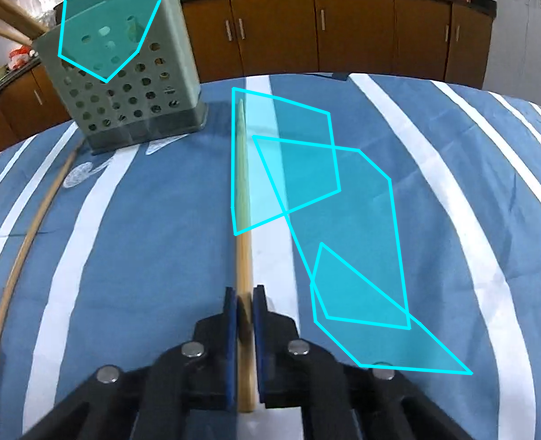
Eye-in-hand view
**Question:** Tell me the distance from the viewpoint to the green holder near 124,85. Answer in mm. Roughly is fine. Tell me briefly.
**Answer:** Roughly 192 millimeters from the viewpoint.

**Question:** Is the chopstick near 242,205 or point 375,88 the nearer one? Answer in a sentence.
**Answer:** The chopstick near 242,205 is nearer.

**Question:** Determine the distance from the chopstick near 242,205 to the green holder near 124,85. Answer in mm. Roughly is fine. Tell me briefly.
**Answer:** 155 millimeters

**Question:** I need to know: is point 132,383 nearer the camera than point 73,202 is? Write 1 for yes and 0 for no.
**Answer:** 1

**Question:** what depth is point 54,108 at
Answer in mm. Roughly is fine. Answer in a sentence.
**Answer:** The depth is 1116 millimeters.

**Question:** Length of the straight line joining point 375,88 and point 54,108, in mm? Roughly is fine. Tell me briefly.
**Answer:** Estimated: 1661 millimeters.

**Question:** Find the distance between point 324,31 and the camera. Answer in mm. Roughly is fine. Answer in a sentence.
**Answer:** The depth is 1072 millimeters.

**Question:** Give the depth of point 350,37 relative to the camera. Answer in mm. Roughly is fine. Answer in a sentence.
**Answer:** It's about 1096 millimeters away.

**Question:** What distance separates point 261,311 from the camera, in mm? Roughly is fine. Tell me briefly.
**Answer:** Somewhere near 98 millimeters.

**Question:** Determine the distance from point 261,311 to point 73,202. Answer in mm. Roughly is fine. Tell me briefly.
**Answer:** Around 199 millimeters.

